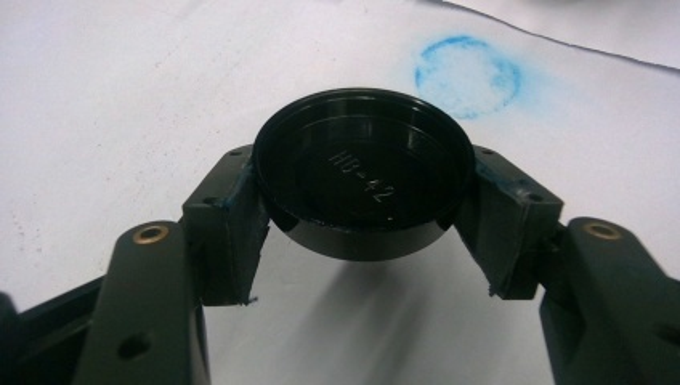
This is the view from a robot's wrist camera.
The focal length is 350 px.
Give me the direct distance from the spot at (592,34) to the spot at (241,178). Use centimeters. Roughly is fine. Reply in plain English.
=> Best guess: 17 cm.
How far back from the lens is the spot at (47,289) (centimeters)? Roughly is fine. Reply in plain English.
=> It's 15 cm away.
How far away from the viewer does the spot at (592,34) sit (centimeters)? Roughly is fine. Reply in plain English.
=> Roughly 16 cm from the viewpoint.
Compare the depth of the spot at (451,146) and the spot at (242,74); which is closer to the camera? Reply in plain English.
=> That would be the spot at (451,146).
